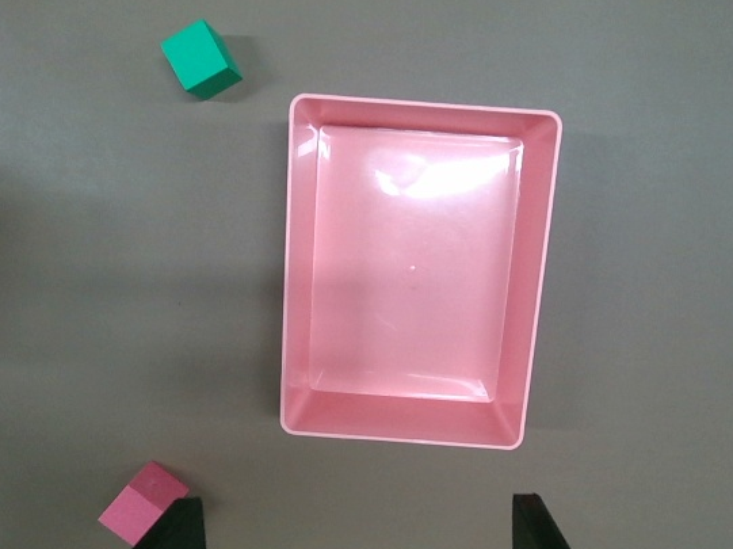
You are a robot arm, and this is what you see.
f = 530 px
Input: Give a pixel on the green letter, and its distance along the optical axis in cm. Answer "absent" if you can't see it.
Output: absent
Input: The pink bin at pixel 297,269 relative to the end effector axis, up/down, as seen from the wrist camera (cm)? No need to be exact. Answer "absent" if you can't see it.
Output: up by 6 cm
